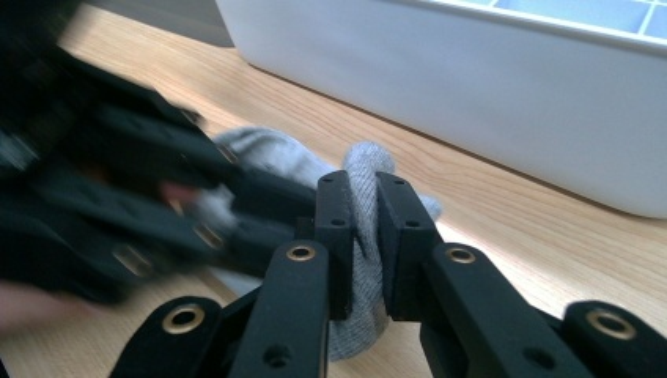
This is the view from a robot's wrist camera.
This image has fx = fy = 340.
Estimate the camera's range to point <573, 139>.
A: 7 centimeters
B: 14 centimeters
B
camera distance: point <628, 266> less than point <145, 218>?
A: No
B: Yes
A
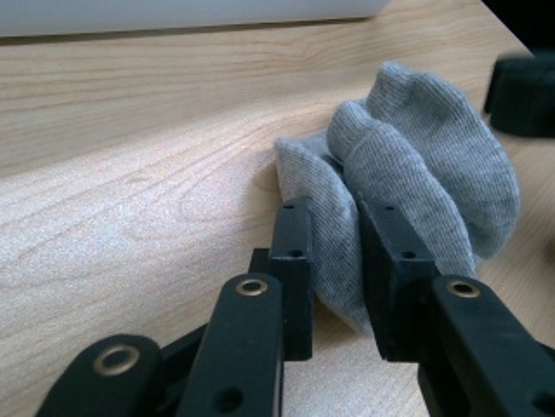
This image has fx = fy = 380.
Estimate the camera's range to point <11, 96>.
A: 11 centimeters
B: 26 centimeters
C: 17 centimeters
A
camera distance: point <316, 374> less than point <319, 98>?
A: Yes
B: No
A
